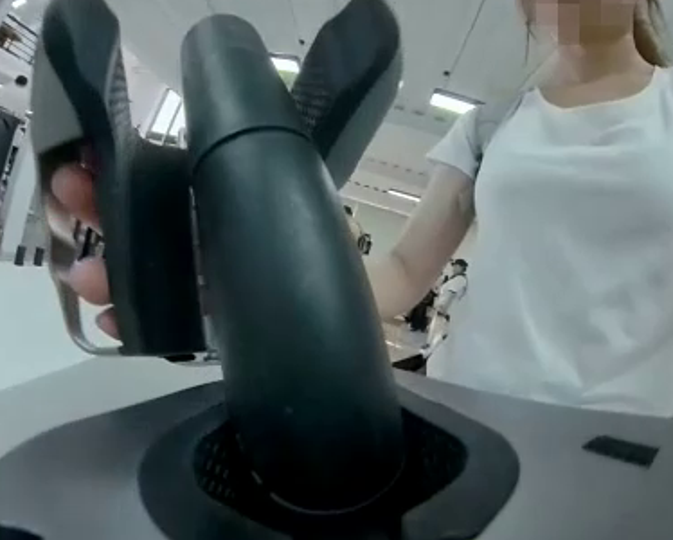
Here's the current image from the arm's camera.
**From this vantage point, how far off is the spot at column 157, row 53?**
2.45 metres

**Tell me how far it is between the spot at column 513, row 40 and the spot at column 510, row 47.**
0.08 metres

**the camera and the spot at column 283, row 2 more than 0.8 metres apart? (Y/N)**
Y

